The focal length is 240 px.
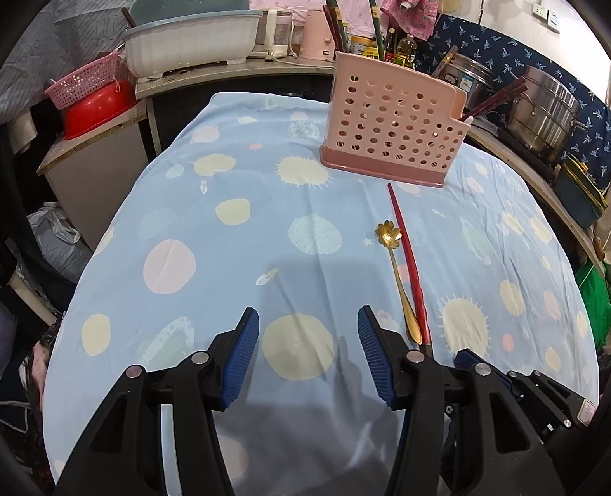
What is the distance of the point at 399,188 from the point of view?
279 mm

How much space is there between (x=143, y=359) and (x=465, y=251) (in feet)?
1.026

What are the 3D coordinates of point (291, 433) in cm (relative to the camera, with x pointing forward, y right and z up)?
(10.8, -0.8, -10.8)

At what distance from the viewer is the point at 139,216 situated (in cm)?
19.9

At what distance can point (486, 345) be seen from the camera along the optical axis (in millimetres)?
154

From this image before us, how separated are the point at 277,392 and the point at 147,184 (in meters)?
0.257

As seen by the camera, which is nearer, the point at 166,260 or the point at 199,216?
the point at 166,260

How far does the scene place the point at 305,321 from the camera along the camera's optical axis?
15.9 centimetres

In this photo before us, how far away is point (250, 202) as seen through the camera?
0.747 feet

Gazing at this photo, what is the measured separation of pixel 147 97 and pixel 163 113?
7.5 cm

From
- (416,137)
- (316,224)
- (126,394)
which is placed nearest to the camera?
(126,394)

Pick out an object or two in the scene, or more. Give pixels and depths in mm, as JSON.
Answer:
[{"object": "light blue cloth", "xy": [229, 237], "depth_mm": 197}, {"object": "pink perforated plastic utensil holder", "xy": [392, 125], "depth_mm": 241}]

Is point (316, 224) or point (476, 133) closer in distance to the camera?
point (316, 224)

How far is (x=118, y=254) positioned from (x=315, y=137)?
306mm

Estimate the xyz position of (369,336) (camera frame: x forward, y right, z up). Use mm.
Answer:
(103, 29, -41)

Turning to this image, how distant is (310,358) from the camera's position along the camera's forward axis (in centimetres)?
14.2

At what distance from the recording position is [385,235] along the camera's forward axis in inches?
8.45

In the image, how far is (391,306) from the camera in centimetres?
17.5
